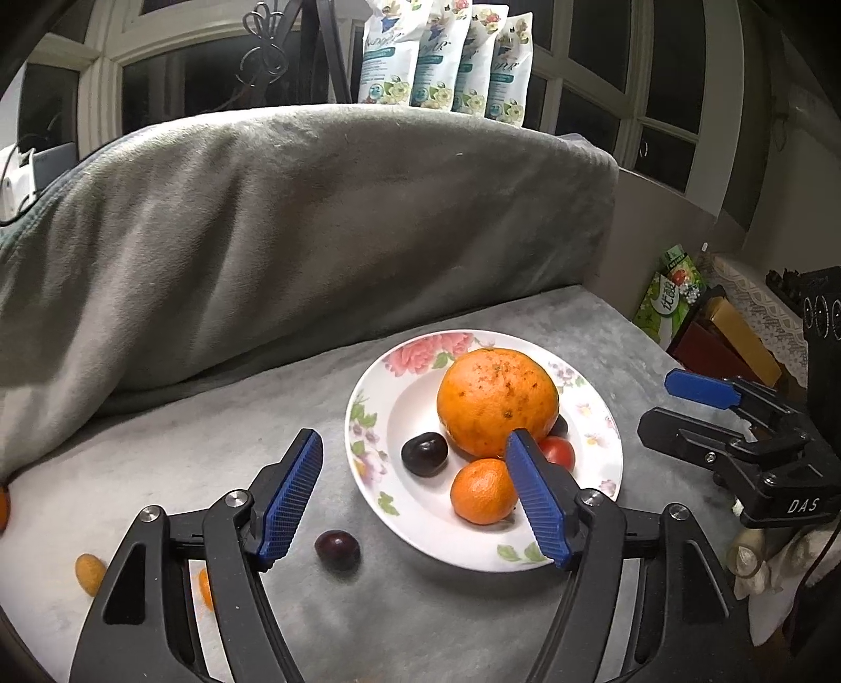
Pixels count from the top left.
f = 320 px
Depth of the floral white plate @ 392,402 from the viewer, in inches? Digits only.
8.3
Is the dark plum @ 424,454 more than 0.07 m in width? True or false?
false
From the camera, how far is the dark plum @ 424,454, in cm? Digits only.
17.7
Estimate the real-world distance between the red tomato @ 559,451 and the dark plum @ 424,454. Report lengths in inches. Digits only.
3.1
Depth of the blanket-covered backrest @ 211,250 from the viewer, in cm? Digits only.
16.6
